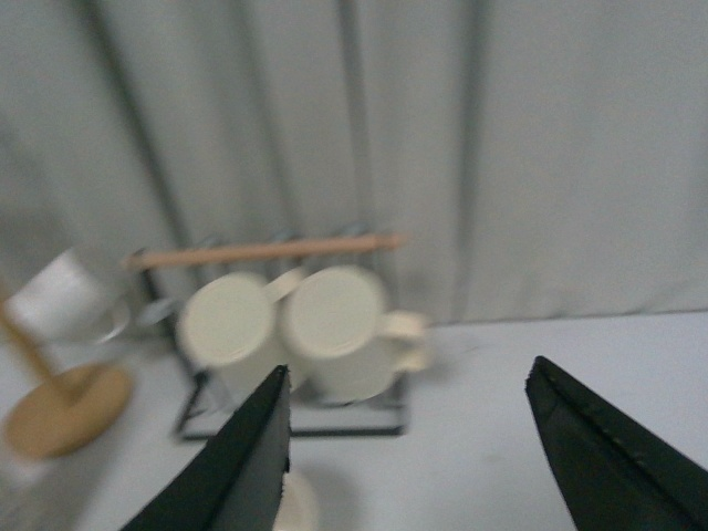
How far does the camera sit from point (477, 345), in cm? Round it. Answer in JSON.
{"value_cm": 49}
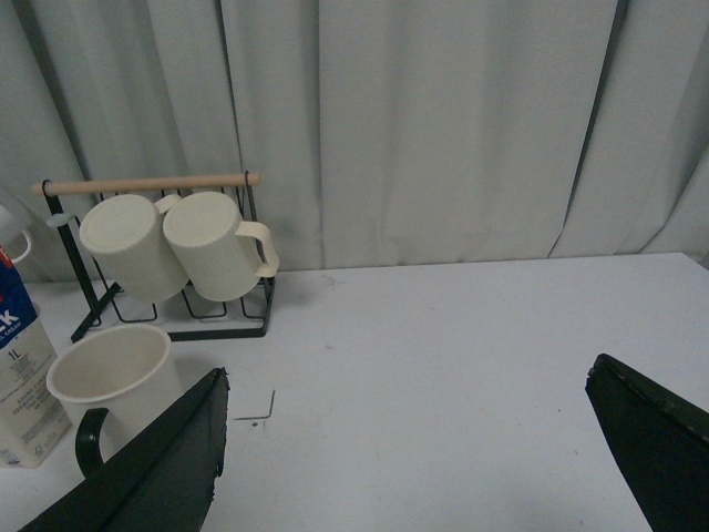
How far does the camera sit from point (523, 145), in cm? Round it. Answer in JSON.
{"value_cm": 54}
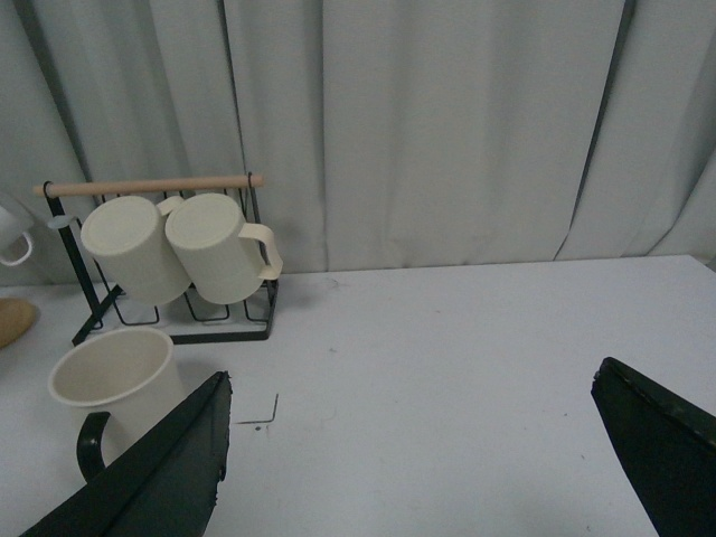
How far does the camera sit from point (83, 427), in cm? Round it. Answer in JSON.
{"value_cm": 32}
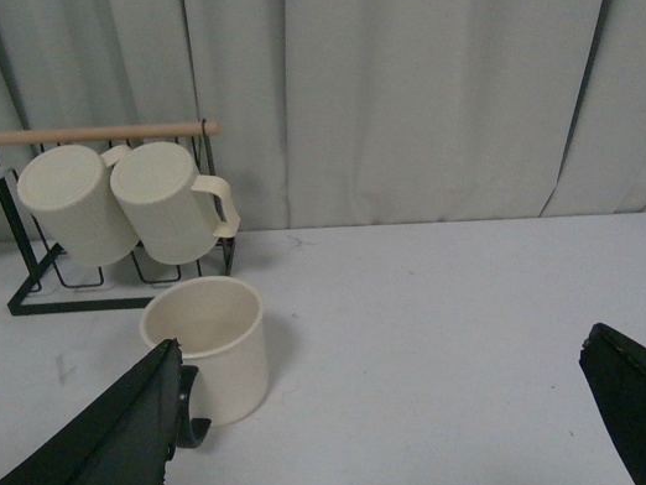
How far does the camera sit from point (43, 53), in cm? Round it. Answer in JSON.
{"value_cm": 49}
